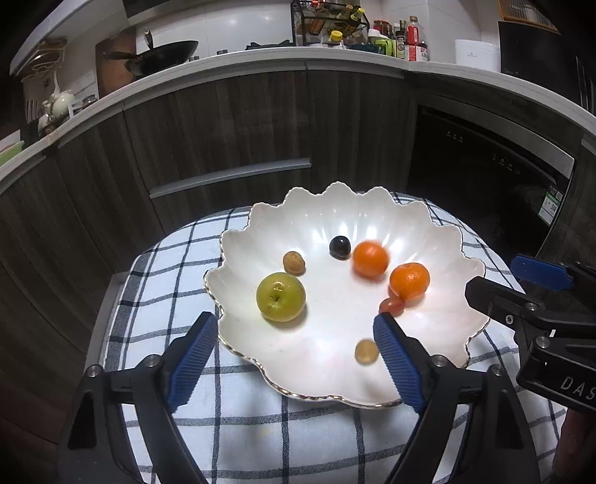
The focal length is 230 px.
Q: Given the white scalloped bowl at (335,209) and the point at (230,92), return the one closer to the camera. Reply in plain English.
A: Looks like the white scalloped bowl at (335,209).
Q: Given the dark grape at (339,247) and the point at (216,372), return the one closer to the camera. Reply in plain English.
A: Looks like the point at (216,372).
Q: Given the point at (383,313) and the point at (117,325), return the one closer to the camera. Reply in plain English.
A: Looks like the point at (383,313).
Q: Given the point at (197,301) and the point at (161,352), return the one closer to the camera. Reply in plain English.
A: Looks like the point at (161,352).
